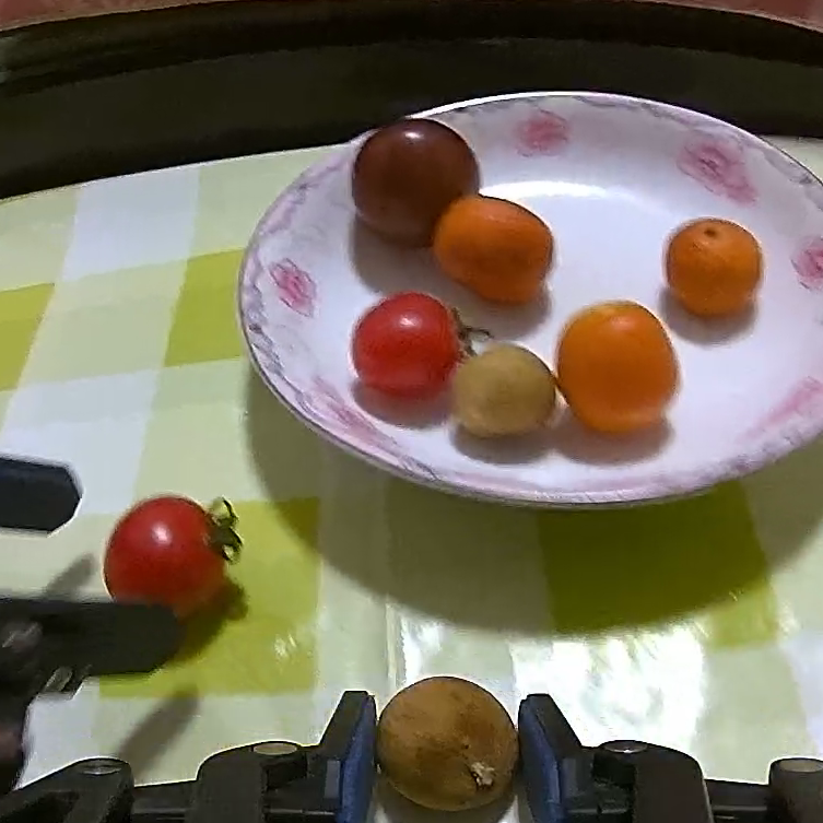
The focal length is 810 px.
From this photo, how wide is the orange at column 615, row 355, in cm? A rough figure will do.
~3 centimetres
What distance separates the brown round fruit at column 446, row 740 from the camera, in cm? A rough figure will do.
~14 centimetres
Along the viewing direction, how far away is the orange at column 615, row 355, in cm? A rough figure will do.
~19 centimetres
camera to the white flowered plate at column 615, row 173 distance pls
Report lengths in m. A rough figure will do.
~0.27 metres
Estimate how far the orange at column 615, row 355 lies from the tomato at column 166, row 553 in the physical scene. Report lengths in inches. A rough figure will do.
~5 inches
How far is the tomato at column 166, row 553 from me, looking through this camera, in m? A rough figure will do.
~0.18 metres
